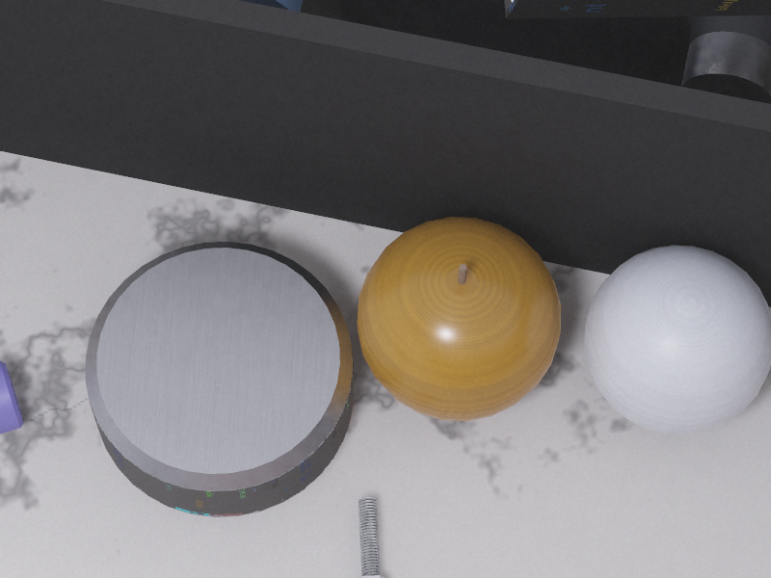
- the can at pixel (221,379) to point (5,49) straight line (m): 0.124
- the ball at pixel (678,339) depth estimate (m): 0.712
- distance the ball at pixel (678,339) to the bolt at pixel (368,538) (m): 0.118
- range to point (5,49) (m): 0.731
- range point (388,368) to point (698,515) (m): 0.113
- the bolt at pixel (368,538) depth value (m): 0.739
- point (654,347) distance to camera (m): 0.714
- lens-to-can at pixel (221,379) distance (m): 0.731
